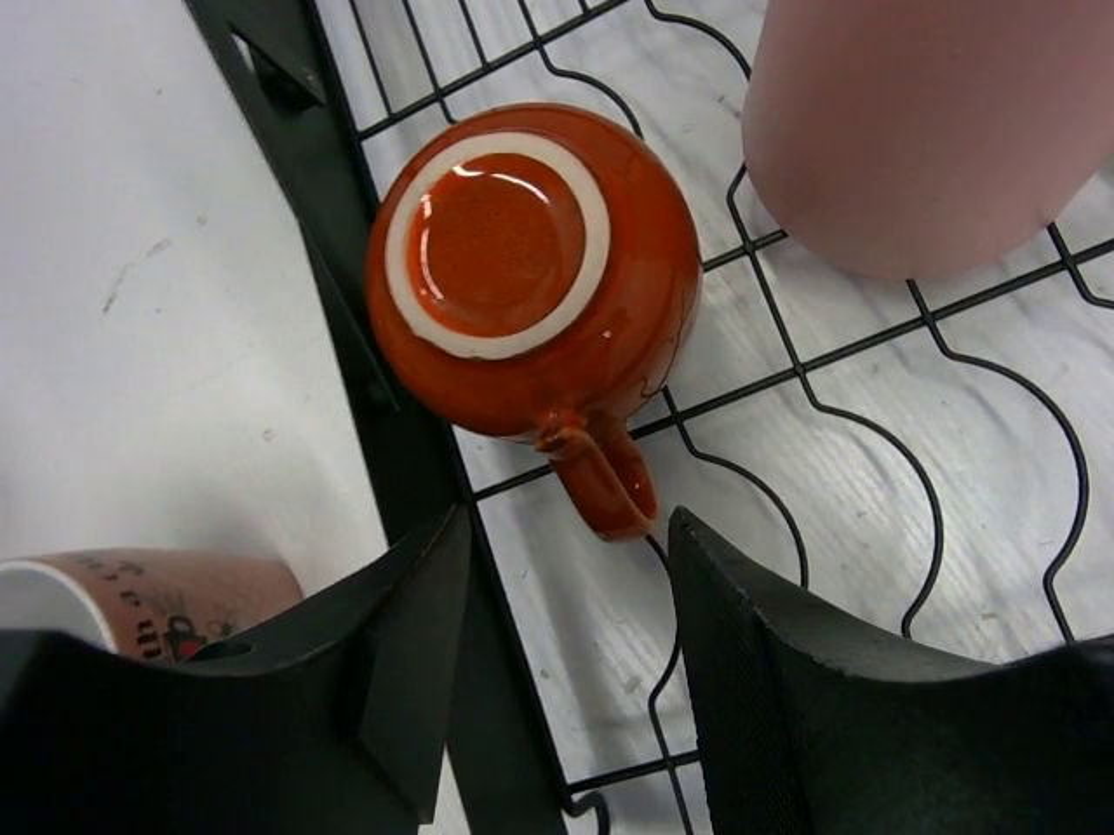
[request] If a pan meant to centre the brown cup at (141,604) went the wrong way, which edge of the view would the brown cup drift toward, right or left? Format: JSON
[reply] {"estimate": "left"}
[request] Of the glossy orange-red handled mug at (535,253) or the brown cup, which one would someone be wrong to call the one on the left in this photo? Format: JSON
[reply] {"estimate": "the glossy orange-red handled mug"}
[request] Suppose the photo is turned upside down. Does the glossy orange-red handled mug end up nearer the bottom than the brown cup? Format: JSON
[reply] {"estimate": "yes"}
